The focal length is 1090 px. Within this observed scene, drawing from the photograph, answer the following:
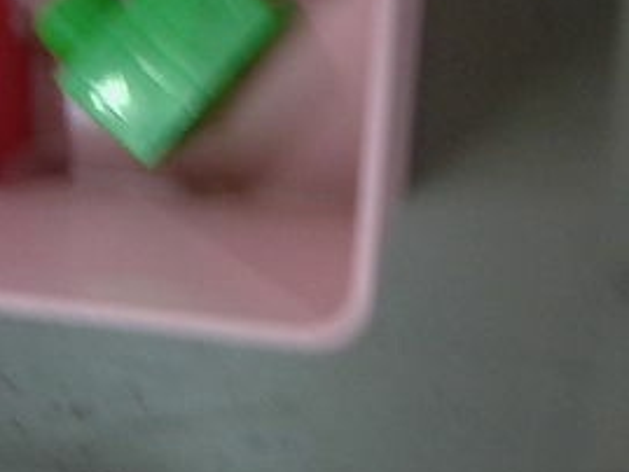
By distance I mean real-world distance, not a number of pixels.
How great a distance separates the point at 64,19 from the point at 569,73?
0.156 metres

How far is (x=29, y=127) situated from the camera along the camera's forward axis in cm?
36.6

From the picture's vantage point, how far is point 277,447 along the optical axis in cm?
37.9

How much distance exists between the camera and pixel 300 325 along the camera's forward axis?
25.4cm

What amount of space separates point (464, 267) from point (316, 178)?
0.180 feet

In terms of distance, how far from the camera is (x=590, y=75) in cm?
32.2

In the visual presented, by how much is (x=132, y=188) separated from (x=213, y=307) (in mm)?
111

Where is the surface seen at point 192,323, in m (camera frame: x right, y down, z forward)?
(-0.028, 0.020, 0.257)

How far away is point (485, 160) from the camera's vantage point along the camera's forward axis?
0.337 metres

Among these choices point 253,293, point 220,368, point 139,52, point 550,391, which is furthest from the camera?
point 220,368

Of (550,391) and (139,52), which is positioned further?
(550,391)

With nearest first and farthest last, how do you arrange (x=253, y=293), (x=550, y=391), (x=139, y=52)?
(x=253, y=293), (x=139, y=52), (x=550, y=391)

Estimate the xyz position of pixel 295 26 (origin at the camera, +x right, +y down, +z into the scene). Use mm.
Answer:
(-6, -66, 338)

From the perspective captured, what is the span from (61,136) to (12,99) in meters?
0.021

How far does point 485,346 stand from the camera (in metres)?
0.352

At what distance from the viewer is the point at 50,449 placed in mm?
400

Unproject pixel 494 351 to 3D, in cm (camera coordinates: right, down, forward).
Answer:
(5.8, 3.7, 35.2)

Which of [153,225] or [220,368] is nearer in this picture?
[153,225]

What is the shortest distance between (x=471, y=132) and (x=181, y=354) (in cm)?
12.6

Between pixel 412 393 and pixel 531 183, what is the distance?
81 mm

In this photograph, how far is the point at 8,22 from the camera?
350 millimetres

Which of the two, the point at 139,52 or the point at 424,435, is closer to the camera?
the point at 139,52

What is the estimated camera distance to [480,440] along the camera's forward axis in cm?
36.1
